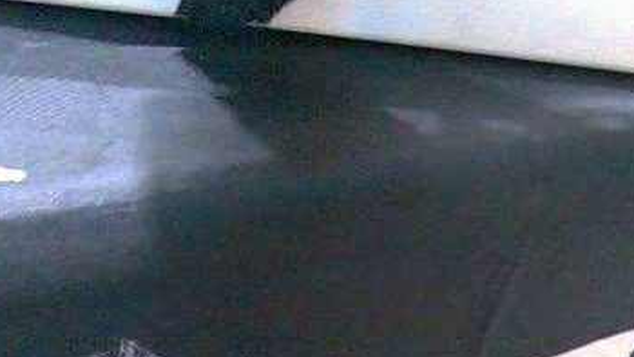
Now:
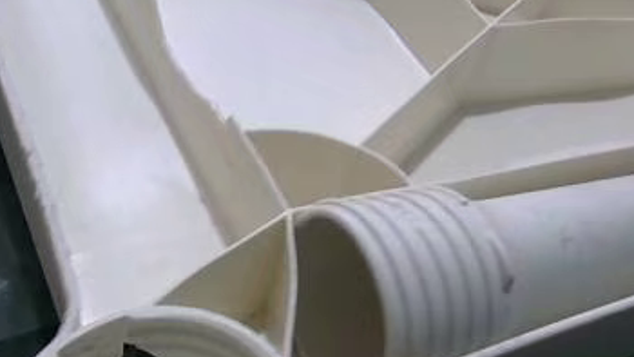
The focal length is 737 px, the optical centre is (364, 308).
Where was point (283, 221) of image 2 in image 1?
out of view
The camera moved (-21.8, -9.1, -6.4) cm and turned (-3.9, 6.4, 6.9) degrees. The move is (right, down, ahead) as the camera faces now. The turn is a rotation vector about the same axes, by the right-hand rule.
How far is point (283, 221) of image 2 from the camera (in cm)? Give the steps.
Same point in image 1: out of view, so can't triangulate
Estimated depth ≈ 15.3 cm
